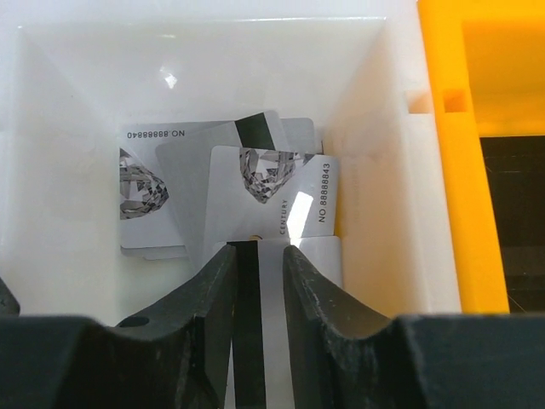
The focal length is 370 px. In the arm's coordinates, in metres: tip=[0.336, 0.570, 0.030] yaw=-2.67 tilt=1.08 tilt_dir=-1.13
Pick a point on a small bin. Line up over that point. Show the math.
Small bin: at (522, 55)
Where the gripper would land: (259, 253)
Error right in the picture: about 0.087 m
Error up in the picture: about 0.063 m
Picture right, in the arm's axes = (cos(yaw), sin(yaw)) = (cos(-2.67), sin(-2.67)) = (-0.891, -0.454)
Picture up, in the arm's axes = (-sin(yaw), cos(yaw)) = (0.454, -0.891)
Move = error right * picture right + error up * picture up = 0.087 * (-0.891, -0.454) + 0.063 * (0.454, -0.891) = (-0.049, -0.096) m
Goal = tip + move = (0.336, 0.570) + (-0.049, -0.096) = (0.287, 0.474) m
Length of the move = sqrt((-0.049)^2 + (-0.096)^2) = 0.108 m
Lined up to begin with (within 0.02 m)? 0.108 >= 0.02, so no
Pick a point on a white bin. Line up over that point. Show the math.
White bin: at (319, 60)
Where the gripper would land: (259, 253)
Error right in the picture: about 0.018 m
Error up in the picture: about 0.059 m
Picture right, in the arm's axes = (cos(yaw), sin(yaw)) = (cos(-2.67), sin(-2.67)) = (-0.891, -0.454)
Picture up, in the arm's axes = (-sin(yaw), cos(yaw)) = (0.454, -0.891)
Move = error right * picture right + error up * picture up = 0.018 * (-0.891, -0.454) + 0.059 * (0.454, -0.891) = (0.011, -0.061) m
Goal = tip + move = (0.336, 0.570) + (0.011, -0.061) = (0.347, 0.509) m
Length of the move = sqrt(0.011^2 + (-0.061)^2) = 0.062 m
Lined up to begin with (within 0.02 m)? 0.062 >= 0.02, so no
